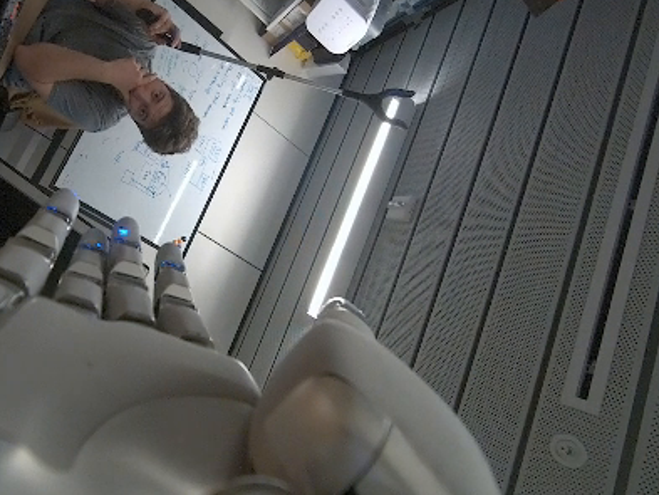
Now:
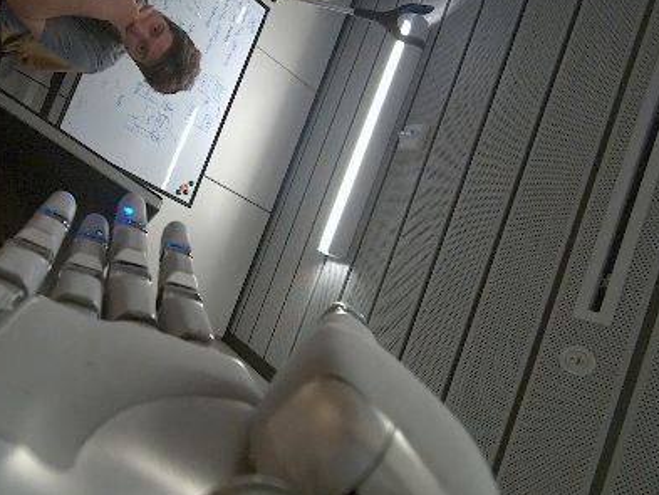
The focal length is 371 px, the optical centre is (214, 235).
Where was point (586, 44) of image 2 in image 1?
[559, 135]
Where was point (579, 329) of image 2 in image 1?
[568, 417]
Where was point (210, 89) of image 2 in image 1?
[207, 150]
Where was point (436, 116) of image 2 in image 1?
[423, 190]
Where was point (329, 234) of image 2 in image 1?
[319, 296]
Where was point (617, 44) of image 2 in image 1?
[588, 138]
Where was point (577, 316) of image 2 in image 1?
[565, 402]
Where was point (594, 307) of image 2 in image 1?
[581, 395]
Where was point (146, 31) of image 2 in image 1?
[148, 96]
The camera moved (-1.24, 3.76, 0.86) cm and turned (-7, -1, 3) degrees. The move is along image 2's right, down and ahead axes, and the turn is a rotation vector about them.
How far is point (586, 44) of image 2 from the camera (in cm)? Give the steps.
In image 1: (559, 135)
Lens distortion: small, but non-square pixels can throw off triangulation
Estimated depth: about 122.7 cm
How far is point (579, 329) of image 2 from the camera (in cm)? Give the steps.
In image 1: (568, 417)
Lens distortion: small, but non-square pixels can throw off triangulation
Estimated depth: about 101.9 cm
